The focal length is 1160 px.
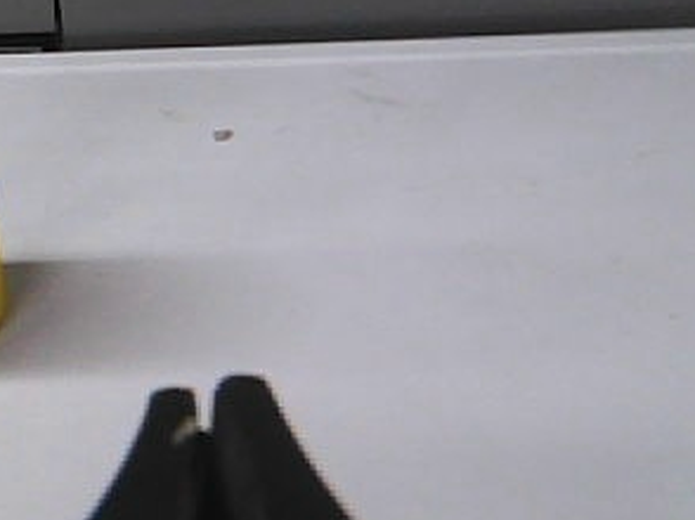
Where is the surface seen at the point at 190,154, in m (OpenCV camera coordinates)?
(-0.067, -0.045, 0.491)

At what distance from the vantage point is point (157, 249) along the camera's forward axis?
1.425ft

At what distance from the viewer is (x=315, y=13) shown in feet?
1.920

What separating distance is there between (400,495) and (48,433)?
0.107m

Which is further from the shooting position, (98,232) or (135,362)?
(98,232)

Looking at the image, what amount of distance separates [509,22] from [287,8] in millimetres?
113

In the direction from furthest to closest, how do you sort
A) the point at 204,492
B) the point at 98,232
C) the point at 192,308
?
the point at 98,232
the point at 192,308
the point at 204,492

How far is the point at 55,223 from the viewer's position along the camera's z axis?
44.6cm

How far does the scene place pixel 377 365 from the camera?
1.261ft

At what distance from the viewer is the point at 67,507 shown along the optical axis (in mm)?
331

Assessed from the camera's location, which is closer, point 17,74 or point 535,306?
point 535,306

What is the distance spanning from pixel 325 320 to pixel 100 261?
89 millimetres

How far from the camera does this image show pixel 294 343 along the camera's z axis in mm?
392

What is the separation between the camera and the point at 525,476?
34.7 cm

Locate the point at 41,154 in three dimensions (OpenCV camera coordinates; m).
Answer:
(-0.131, -0.045, 0.489)

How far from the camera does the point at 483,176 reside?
0.481 m

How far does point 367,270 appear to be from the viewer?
42.7cm

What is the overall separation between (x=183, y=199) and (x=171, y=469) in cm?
37.4

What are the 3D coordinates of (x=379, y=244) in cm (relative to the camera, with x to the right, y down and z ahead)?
(1.2, -0.6, 43.9)

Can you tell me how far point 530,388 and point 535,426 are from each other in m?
0.017

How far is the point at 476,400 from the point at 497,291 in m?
0.057

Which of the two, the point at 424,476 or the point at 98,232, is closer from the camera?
the point at 424,476

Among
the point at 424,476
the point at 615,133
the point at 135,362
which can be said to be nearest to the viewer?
the point at 424,476
